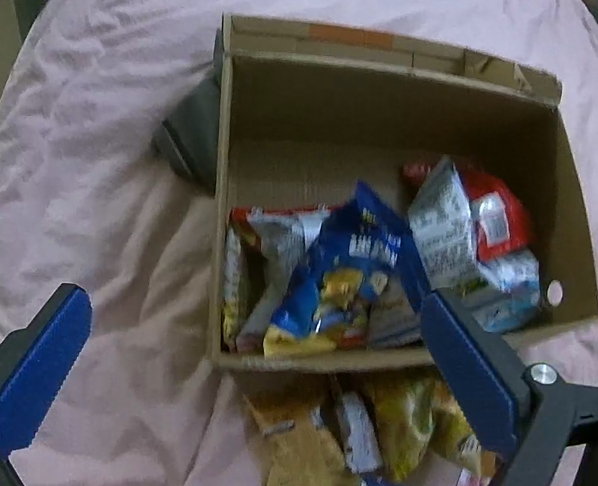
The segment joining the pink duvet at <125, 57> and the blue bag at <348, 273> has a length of 350 millimetres.
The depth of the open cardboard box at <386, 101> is 273 millimetres.
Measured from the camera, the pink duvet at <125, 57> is 373 millimetres away.
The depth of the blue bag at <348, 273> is 216 millimetres.
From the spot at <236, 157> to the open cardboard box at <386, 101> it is 128 millimetres.
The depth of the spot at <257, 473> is 221 millimetres.
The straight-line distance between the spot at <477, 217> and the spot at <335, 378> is 151 millimetres.
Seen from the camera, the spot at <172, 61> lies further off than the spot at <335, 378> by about 144 millimetres.
